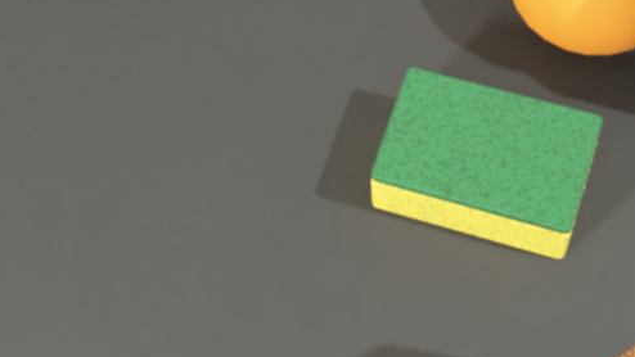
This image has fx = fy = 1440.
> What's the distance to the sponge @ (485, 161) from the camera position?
61.5cm.
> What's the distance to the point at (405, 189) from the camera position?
61.6cm.
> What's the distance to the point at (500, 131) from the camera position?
62.1cm.
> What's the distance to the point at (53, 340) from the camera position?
62.6cm.
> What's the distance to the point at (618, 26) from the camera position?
62.2cm.
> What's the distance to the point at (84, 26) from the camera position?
69.4cm.
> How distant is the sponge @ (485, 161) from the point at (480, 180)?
0.9cm.
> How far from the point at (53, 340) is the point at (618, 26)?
28.0cm.
